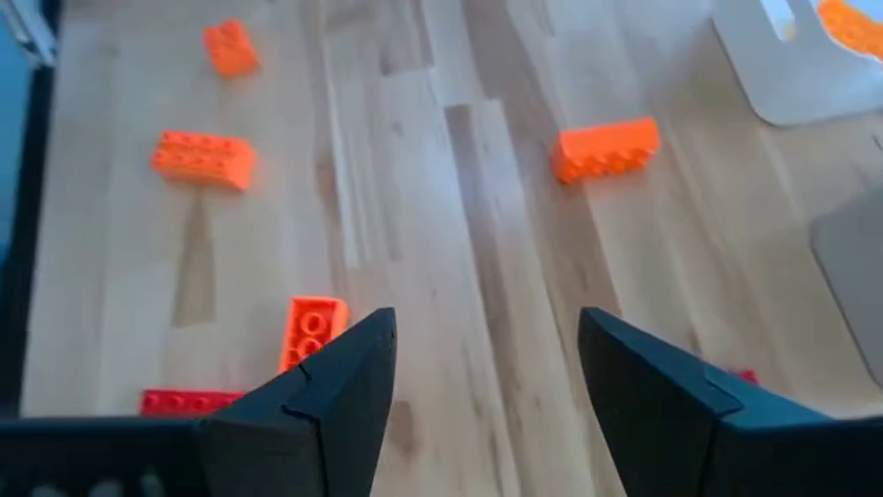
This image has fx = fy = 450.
If the red block seen at [163, 402] were slid to the orange-red block seen at [611, 149], which way would it move in the image, down or up? -> up
Does a 0.098 meters forward stroke of the gripper leave the fingertips short of the red-orange block seen at [210, 159]? (Y/N) -> Y
Using the red-orange block seen at [210, 159] as the origin, is the red block seen at [163, 402] up or down along the image's vertical axis? -> down
Would a 0.39 meters advance of the gripper push its fingertips past the spot where they're even with the orange-red block seen at [611, 149]? (Y/N) -> Y
Looking at this photo, which direction (right or left) should the gripper shift to avoid the red block seen at [163, 402]? -> right
fingertips short of the red block seen at [163, 402] after moving the gripper 0.3 meters forward? (Y/N) -> N
Which way do you shift the gripper sideways to widen the gap between it and the orange-red block seen at [611, 149]? -> left
